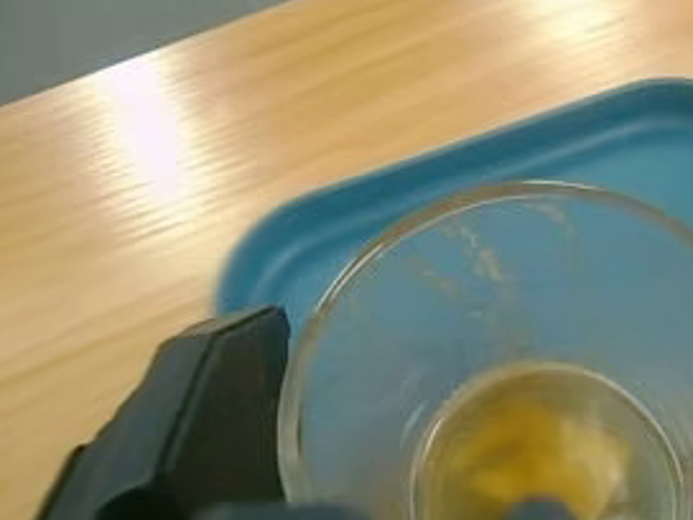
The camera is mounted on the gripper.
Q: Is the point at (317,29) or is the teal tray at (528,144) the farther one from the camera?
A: The point at (317,29).
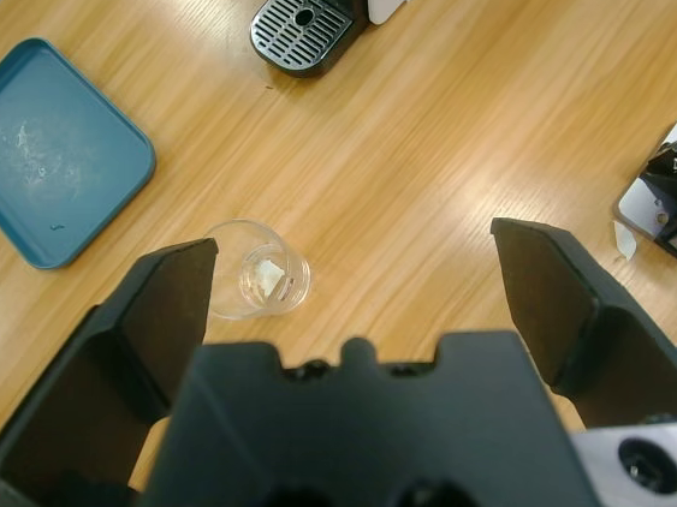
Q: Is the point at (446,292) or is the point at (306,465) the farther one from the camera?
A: The point at (446,292).
